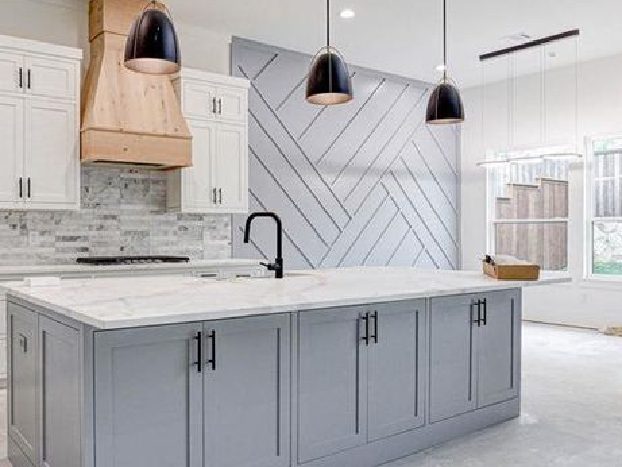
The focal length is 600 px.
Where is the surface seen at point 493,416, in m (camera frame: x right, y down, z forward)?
(1.04, 1.05, 3.68)

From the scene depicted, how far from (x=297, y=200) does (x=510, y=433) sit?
348 cm

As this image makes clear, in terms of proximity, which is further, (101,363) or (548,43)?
(548,43)

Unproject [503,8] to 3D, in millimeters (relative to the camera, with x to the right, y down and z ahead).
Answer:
(1692, -2005, 5441)

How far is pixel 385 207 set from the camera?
748 centimetres

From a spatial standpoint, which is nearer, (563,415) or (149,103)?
(563,415)

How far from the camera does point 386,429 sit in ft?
9.93

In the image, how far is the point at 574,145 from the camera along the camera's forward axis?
284 inches

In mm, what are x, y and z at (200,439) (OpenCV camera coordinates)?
(-432, 786, 2322)

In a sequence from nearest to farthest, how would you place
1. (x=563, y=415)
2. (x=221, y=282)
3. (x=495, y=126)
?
(x=221, y=282)
(x=563, y=415)
(x=495, y=126)

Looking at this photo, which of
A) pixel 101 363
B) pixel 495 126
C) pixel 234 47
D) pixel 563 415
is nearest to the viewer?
pixel 101 363

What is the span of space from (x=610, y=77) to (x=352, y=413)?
571 cm

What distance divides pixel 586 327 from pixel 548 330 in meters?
0.42

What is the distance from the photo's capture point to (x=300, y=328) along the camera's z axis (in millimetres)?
2629

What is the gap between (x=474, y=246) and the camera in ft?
27.6

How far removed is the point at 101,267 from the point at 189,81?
1.86m

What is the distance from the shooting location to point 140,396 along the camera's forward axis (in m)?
2.15

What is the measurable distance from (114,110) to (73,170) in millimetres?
576

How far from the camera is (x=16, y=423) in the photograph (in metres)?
2.78

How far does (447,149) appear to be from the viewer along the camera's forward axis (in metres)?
8.40

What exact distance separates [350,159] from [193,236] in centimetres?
228

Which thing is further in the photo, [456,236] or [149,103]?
[456,236]

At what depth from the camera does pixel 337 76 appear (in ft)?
10.8
